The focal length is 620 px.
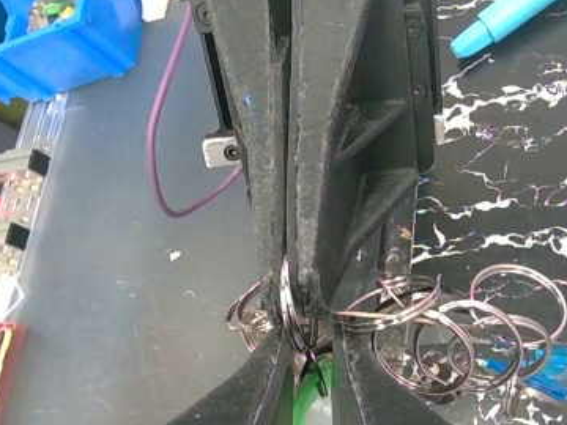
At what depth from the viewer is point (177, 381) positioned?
62.2 centimetres

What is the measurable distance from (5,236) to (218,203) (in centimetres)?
32.3

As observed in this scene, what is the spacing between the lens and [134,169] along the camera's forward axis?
2.574 ft

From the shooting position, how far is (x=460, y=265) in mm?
520

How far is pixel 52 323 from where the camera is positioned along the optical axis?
2.462 ft

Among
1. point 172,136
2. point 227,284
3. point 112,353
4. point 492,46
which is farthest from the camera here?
point 172,136

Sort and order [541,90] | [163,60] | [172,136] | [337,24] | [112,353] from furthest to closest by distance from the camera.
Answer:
[163,60] > [172,136] > [112,353] > [541,90] > [337,24]

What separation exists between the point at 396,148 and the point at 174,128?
0.620 meters

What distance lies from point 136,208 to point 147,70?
20.8cm

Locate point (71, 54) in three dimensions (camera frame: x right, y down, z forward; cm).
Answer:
(-27.6, -20.6, 83.7)

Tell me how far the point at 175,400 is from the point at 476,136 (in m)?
0.388

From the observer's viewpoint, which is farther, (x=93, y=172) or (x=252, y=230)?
(x=93, y=172)

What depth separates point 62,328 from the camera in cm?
73.9

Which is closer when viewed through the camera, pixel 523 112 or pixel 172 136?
pixel 523 112

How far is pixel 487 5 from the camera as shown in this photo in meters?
0.611

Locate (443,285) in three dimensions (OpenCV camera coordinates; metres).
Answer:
(0.137, 0.063, 0.520)

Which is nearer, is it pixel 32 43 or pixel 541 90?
pixel 541 90

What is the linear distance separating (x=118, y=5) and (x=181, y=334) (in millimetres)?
464

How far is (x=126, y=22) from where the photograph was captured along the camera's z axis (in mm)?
862

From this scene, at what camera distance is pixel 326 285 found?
133 millimetres

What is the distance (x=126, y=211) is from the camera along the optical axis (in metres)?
0.760

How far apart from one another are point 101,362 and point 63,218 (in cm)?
22.3

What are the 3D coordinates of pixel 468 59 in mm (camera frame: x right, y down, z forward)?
(179, -148, 598)
